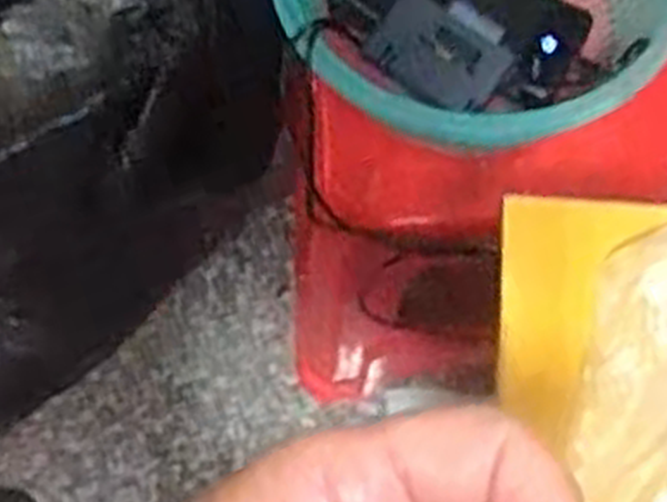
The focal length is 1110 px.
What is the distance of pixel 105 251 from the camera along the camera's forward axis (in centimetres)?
86.6

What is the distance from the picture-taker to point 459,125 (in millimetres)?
588

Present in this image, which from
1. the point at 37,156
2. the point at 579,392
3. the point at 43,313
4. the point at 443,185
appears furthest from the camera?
the point at 43,313

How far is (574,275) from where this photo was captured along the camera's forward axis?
39.8 centimetres

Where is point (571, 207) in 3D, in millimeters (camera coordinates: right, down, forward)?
(88, -16, 409)

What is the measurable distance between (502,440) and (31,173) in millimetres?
656

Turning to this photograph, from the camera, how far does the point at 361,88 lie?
1.974 feet

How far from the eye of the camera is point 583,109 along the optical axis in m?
0.593

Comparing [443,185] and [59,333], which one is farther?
[59,333]

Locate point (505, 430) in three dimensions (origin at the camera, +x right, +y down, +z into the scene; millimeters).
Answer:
(34, 35, 222)

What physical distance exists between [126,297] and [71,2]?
250mm

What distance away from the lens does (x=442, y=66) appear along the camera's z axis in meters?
0.606

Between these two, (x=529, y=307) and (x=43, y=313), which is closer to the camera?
(x=529, y=307)

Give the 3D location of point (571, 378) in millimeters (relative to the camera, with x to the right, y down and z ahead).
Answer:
(81, 44, 381)

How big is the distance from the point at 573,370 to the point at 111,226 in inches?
21.17

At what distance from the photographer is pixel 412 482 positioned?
22.2cm

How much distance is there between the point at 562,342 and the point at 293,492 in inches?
7.51

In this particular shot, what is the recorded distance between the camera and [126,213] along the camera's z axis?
2.784 feet

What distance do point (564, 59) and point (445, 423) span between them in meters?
0.501

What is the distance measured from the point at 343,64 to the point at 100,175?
0.287m

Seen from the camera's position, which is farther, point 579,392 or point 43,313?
point 43,313

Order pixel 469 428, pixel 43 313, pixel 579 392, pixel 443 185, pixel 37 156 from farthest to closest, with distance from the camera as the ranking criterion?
pixel 43 313 → pixel 37 156 → pixel 443 185 → pixel 579 392 → pixel 469 428

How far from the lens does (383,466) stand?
0.221 meters
